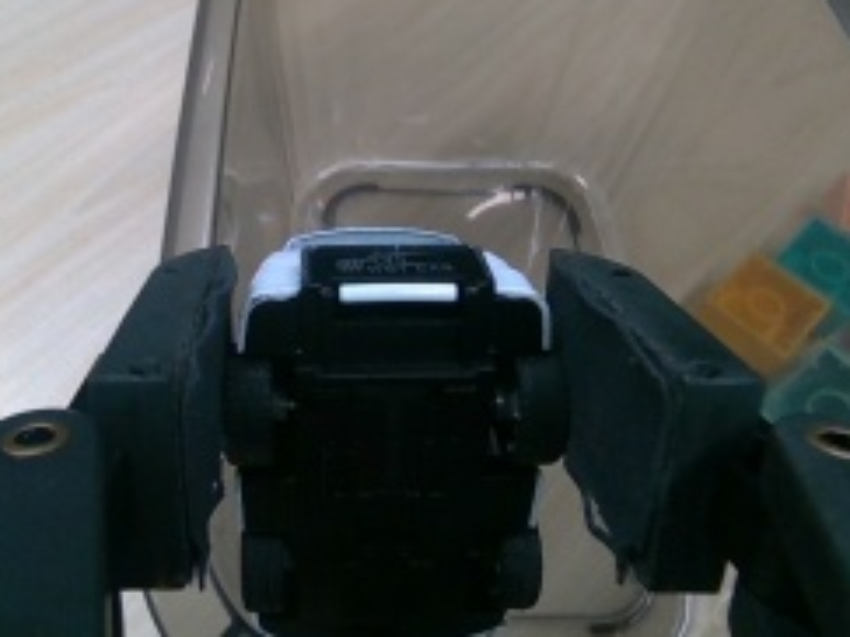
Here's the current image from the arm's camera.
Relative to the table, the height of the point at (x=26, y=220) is 0.000 m.
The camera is 0.248 m above the table.
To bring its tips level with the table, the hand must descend 0.151 m.
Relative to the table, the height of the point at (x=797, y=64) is 0.112 m.
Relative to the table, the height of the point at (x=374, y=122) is 0.024 m.
